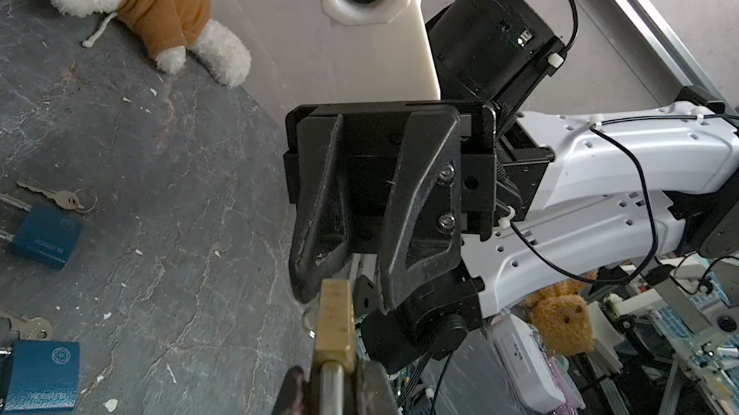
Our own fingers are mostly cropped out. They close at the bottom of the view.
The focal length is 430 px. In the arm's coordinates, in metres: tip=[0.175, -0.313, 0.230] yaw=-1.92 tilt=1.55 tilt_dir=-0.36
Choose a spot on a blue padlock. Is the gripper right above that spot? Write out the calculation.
Blue padlock: pixel (47, 233)
Going straight down, the gripper lands: below the picture
Gap right in the picture ~ -0.089 m
Gap up in the picture ~ 0.175 m
Picture right, in the arm's axes = (cos(yaw), sin(yaw)) = (cos(-1.92), sin(-1.92)) = (-0.342, -0.940)
Picture up, in the arm's axes = (-sin(yaw), cos(yaw)) = (0.940, -0.342)
Move = gap right * picture right + gap up * picture up = -0.089 * (-0.342, -0.940) + 0.175 * (0.940, -0.342) = (0.195, 0.024) m
Goal = tip + move = (0.175, -0.313) + (0.195, 0.024) = (0.370, -0.289) m
Length of the move = sqrt(0.195**2 + 0.024**2) = 0.196 m
Lined up (within 0.02 m)? 0.196 >= 0.02, so no
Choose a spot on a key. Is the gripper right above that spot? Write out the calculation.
Key: pixel (35, 328)
Going straight down, the gripper lands: below the picture
Gap right in the picture ~ -0.061 m
Gap up in the picture ~ 0.127 m
Picture right, in the arm's axes = (cos(yaw), sin(yaw)) = (cos(-1.92), sin(-1.92)) = (-0.342, -0.940)
Picture up, in the arm's axes = (-sin(yaw), cos(yaw)) = (0.940, -0.342)
Move = gap right * picture right + gap up * picture up = -0.061 * (-0.342, -0.940) + 0.127 * (0.940, -0.342) = (0.140, 0.014) m
Goal = tip + move = (0.175, -0.313) + (0.140, 0.014) = (0.315, -0.299) m
Length of the move = sqrt(0.140**2 + 0.014**2) = 0.141 m
Lined up (within 0.02 m)? 0.141 >= 0.02, so no
